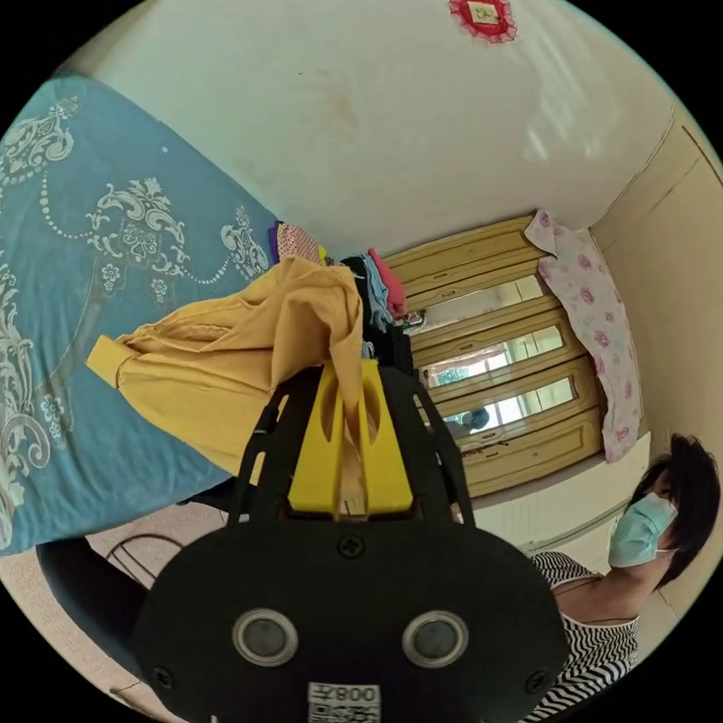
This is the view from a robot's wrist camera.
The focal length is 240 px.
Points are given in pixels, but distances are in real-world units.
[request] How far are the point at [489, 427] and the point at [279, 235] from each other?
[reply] Straight line: 217 centimeters.
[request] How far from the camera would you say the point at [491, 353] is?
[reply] About 196 centimeters.
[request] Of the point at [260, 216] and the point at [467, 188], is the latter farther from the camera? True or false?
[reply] True.
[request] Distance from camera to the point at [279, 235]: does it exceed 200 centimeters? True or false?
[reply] False.
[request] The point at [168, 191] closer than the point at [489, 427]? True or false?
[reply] True.
